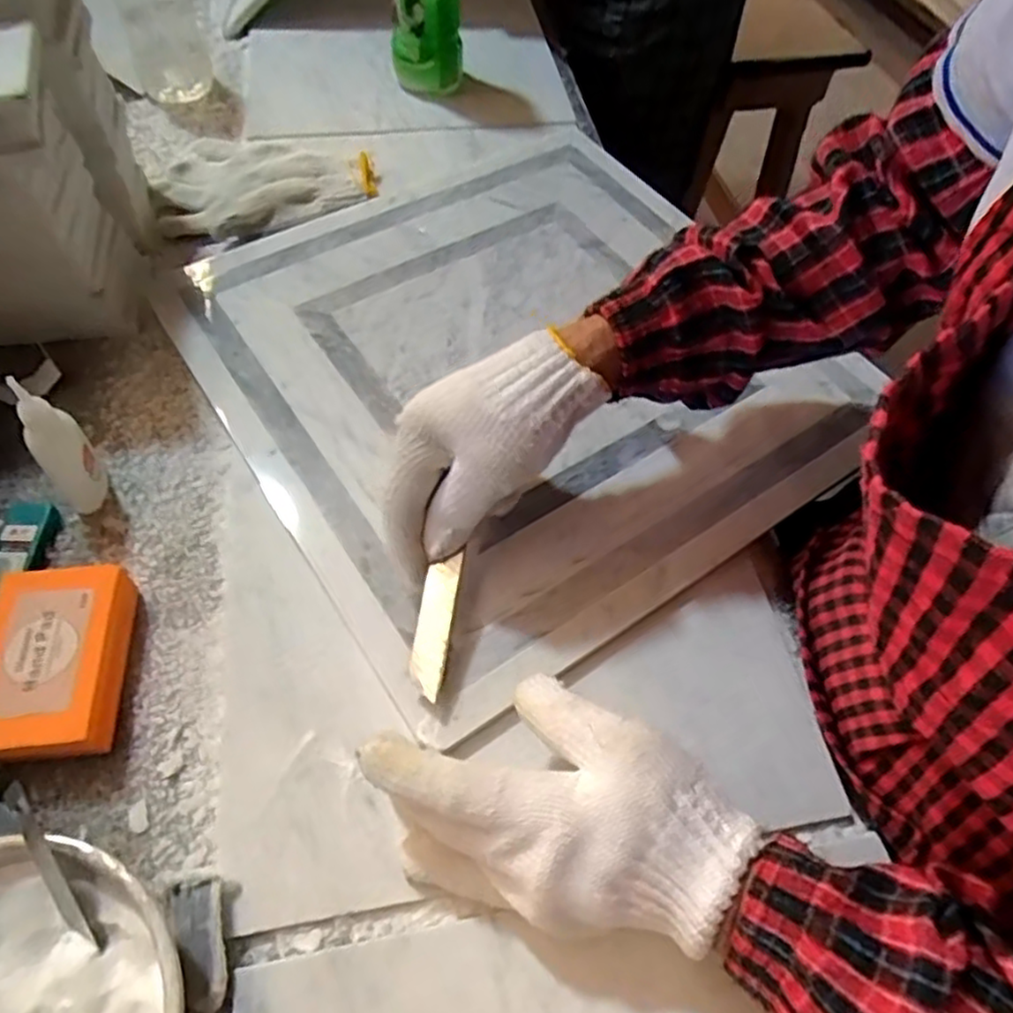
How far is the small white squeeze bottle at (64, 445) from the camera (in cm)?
39.5
